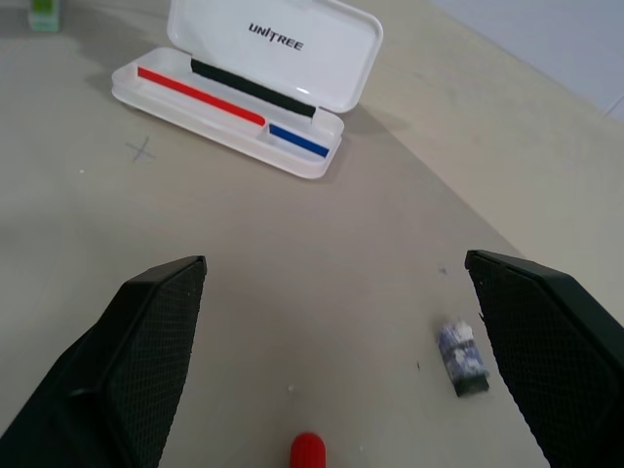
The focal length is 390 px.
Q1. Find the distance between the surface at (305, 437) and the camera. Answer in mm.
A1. 181 mm.

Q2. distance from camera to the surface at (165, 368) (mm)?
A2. 73 mm, roughly.

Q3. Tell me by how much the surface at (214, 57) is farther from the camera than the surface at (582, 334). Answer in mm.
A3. 272 mm, approximately.

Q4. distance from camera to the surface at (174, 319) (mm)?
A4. Maybe 79 mm.

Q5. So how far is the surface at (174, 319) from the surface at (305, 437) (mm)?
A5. Roughly 132 mm in a straight line.

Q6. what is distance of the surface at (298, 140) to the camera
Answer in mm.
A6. Roughly 325 mm from the viewpoint.

